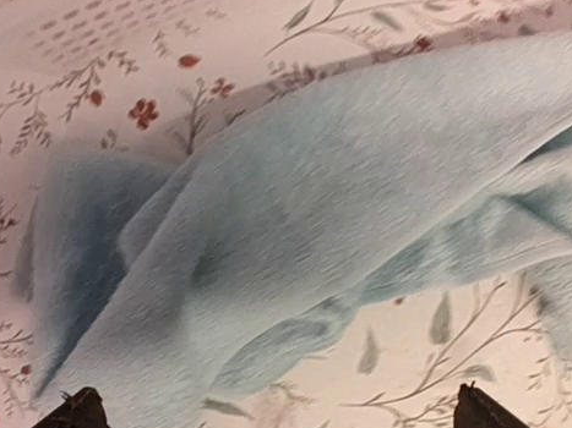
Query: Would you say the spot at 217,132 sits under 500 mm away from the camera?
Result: Yes
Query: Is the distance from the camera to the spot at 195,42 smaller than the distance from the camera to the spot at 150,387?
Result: No
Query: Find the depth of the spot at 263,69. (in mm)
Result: 226
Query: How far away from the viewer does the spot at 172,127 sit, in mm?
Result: 217
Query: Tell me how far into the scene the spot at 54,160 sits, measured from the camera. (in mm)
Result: 209
